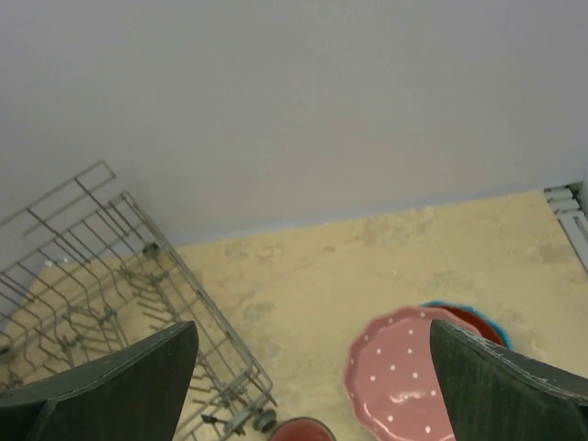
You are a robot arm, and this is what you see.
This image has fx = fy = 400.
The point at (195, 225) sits 0.853 m from the camera.
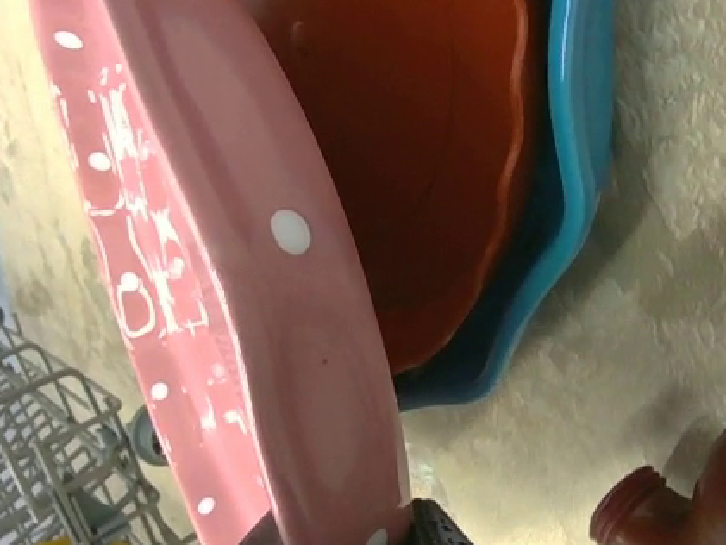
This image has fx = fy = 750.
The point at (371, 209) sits 0.195 m from the camera.
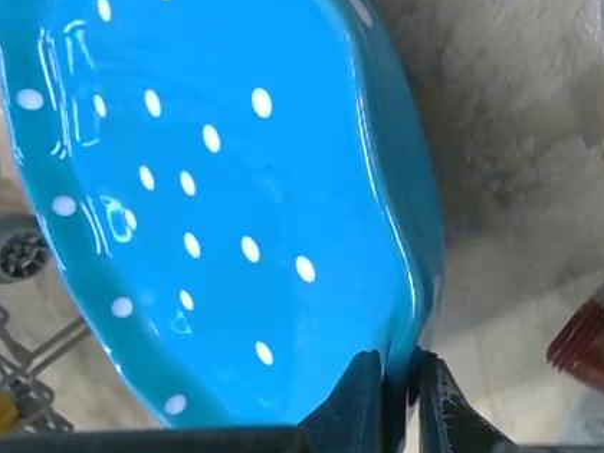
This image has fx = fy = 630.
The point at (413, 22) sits 0.150 m from the camera.
